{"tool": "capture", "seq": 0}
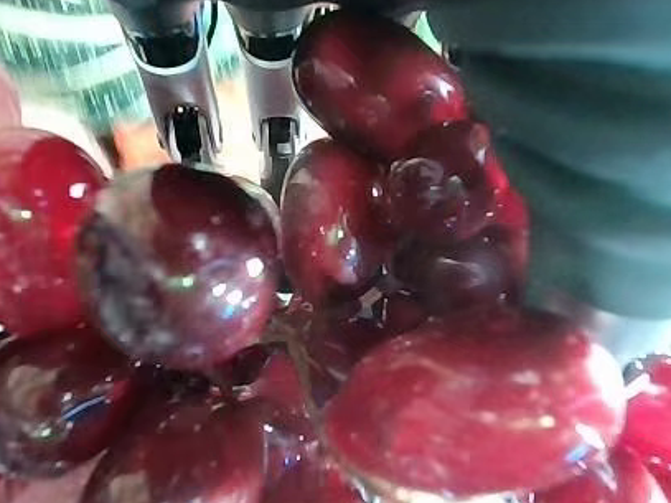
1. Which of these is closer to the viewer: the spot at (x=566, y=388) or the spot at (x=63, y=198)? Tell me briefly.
The spot at (x=566, y=388) is closer.
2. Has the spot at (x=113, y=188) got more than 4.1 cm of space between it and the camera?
Yes.
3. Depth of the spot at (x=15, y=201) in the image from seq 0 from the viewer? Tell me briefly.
Around 8.1 cm.
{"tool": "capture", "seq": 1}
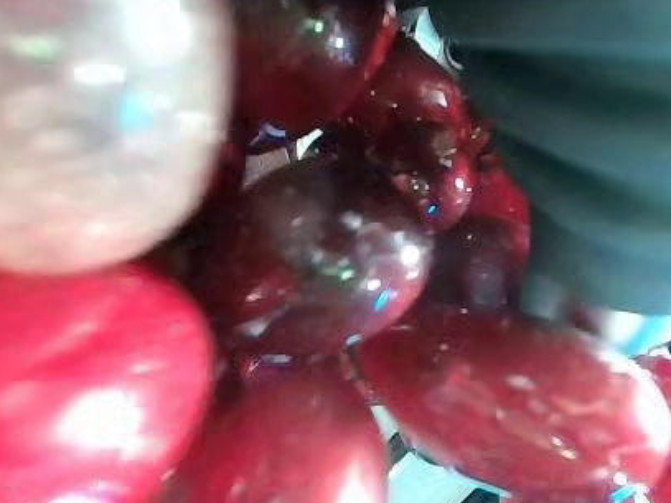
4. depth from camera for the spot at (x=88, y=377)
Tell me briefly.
I'd estimate 6.0 cm.
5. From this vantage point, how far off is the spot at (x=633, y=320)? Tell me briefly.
7.0 cm.
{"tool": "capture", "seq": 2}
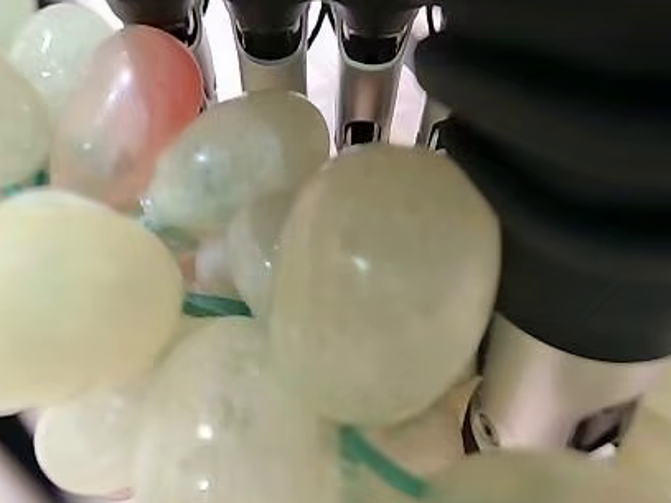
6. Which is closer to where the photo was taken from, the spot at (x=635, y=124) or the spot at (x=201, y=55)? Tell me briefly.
Going with the spot at (x=635, y=124).
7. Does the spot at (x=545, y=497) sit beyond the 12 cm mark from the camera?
No.
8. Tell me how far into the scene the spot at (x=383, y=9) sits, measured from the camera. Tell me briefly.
Close to 8.5 cm.
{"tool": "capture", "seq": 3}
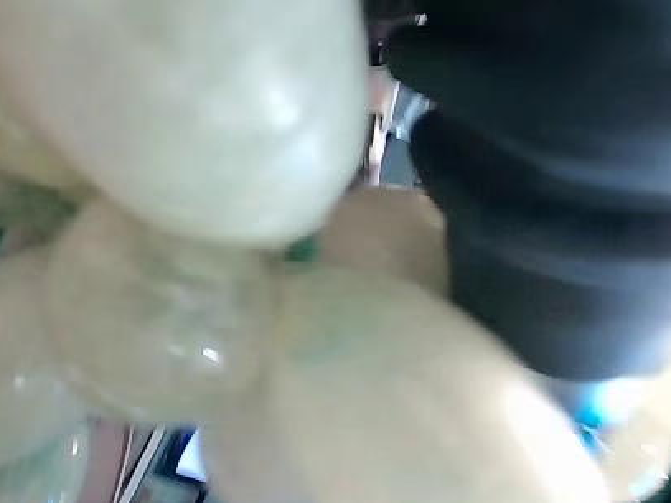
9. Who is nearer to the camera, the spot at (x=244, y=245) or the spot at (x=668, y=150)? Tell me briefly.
The spot at (x=668, y=150).
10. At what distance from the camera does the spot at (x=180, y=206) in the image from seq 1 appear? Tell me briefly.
It's about 6.5 cm away.
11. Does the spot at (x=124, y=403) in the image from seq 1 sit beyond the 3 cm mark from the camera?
Yes.
